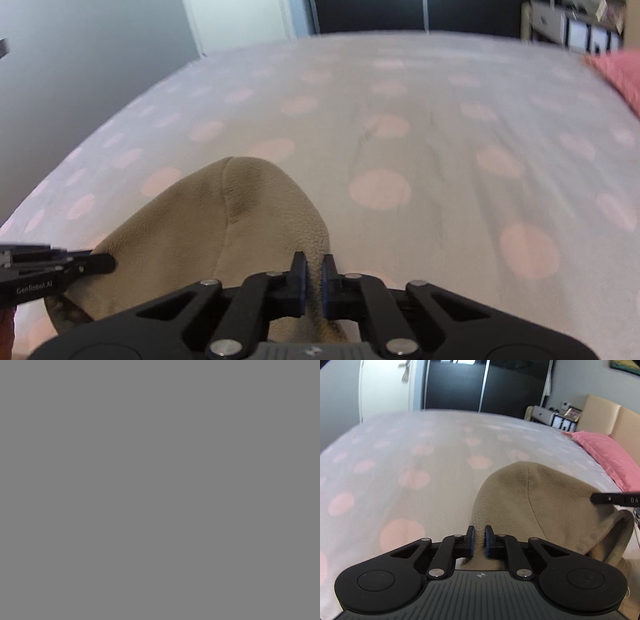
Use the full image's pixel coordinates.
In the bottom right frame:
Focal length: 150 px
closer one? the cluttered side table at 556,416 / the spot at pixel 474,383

The closer one is the cluttered side table at 556,416.

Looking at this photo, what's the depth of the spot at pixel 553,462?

About 0.52 m from the camera.

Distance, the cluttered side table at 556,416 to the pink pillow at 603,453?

They're about 0.81 m apart.

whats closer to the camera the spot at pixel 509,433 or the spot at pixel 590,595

Should be the spot at pixel 590,595.

